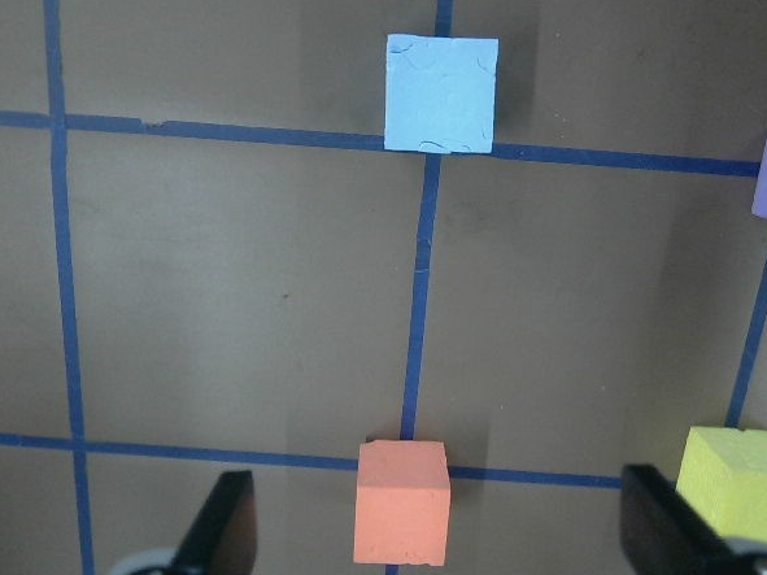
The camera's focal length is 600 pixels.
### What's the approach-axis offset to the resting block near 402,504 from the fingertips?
219 mm

